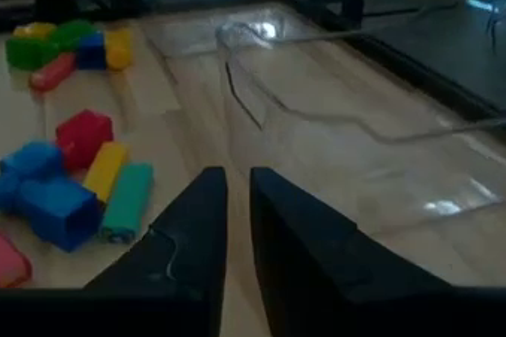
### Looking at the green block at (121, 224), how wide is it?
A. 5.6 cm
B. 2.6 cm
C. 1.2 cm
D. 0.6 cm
B. 2.6 cm

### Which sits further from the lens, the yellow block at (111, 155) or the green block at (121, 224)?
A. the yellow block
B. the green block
A. the yellow block

